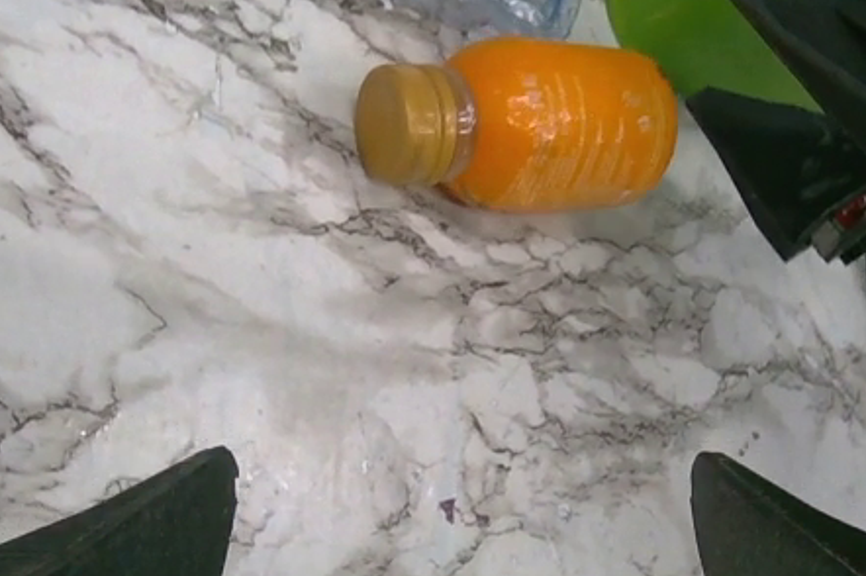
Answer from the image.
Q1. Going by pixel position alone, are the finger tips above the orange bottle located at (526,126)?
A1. No.

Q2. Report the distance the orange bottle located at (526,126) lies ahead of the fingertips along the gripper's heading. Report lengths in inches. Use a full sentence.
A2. In the pointing direction, the distance still to close between the jaws and the orange bottle located at (526,126) is 5.9 in.

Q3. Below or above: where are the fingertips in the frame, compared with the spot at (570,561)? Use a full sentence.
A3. In the frame, the fingertips are above the spot at (570,561).

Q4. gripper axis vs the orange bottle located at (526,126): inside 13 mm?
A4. No

